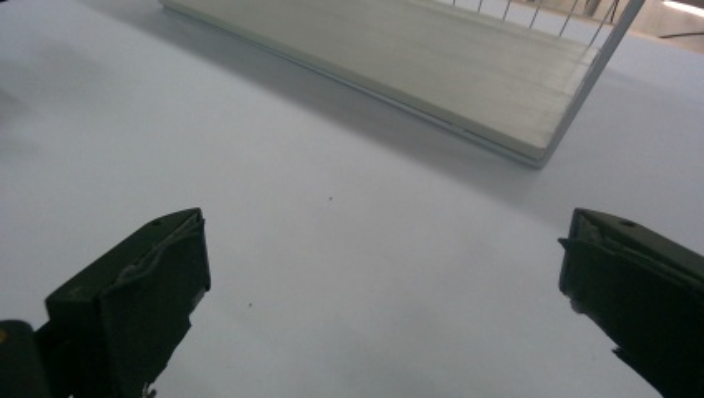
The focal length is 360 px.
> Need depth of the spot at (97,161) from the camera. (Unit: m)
It's 0.235 m away.
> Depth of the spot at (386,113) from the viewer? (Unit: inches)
Depth: 10.4 in.
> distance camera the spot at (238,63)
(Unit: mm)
The camera is 305 mm from the spot at (238,63).
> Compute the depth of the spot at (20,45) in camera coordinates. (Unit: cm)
The depth is 32.4 cm.
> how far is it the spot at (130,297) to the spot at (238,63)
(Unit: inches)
approx 11.1 in
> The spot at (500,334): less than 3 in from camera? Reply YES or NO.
NO.
